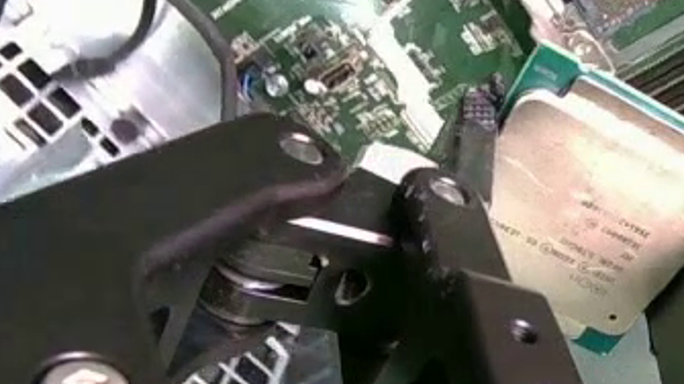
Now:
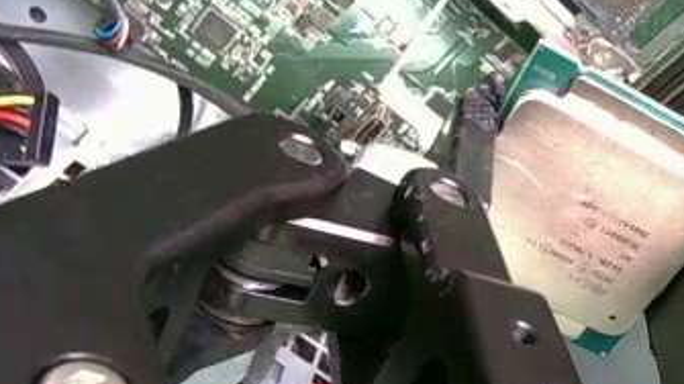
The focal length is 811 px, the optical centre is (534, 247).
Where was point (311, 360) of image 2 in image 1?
hidden
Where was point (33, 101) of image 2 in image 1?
out of view
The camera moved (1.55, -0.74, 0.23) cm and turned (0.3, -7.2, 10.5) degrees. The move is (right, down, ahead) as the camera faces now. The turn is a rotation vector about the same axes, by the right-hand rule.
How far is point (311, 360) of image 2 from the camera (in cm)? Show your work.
In image 1: hidden, so can't triangulate
Estimated depth ≈ 33.4 cm
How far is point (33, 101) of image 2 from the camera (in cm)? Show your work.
In image 1: out of view, so can't triangulate
Estimated depth ≈ 25.1 cm
